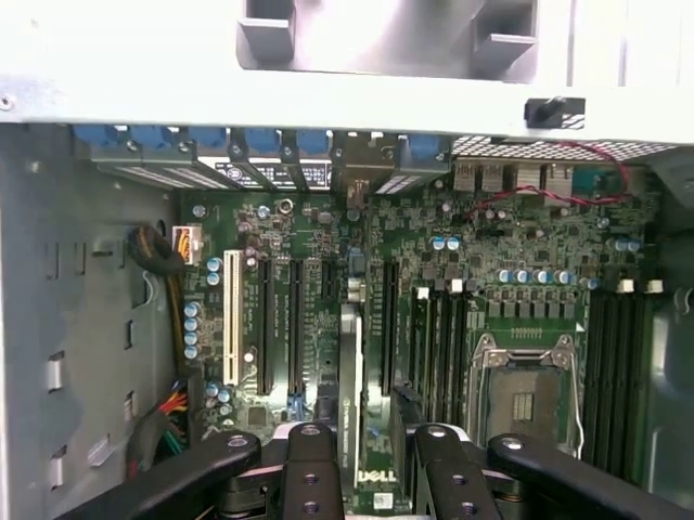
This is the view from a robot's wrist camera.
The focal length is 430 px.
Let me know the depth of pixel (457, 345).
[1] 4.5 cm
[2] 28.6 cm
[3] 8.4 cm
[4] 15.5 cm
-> 2
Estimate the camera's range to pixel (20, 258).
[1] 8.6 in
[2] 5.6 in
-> 2
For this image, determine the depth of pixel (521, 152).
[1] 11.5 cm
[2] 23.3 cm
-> 2
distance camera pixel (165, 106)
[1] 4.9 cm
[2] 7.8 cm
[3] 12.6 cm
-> 3
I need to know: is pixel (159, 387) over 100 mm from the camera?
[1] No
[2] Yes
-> 2
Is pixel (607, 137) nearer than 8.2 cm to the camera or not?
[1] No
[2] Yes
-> 1
